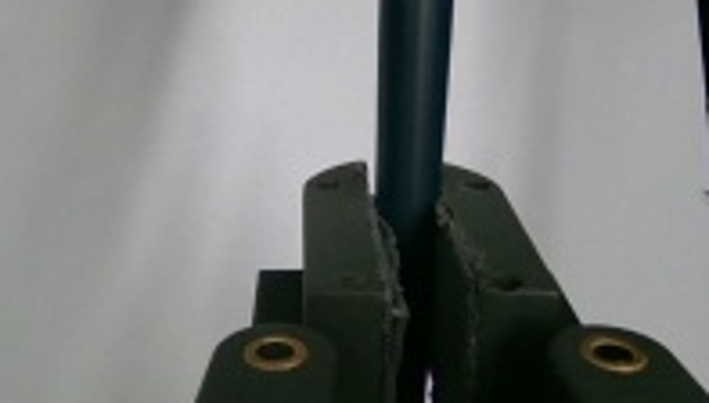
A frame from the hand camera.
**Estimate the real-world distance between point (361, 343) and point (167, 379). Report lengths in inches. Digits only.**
3.9

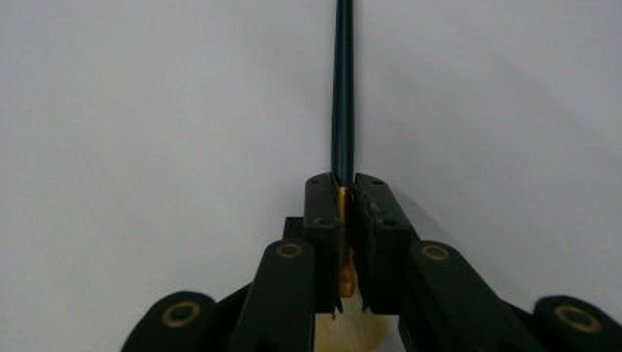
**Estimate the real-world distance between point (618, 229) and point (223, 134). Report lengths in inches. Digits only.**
5.5

